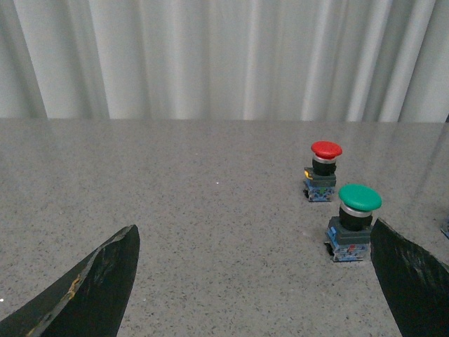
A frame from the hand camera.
To grab the smaller red-capped button near 326,150, do I steer left or right? Right.
What's the distance from the claw tips to the green button near 359,196? (in centimetres) 19.6 centimeters.
Still short of the smaller red-capped button near 326,150 after the jaws advance 30 centimeters straight ahead? Nope.
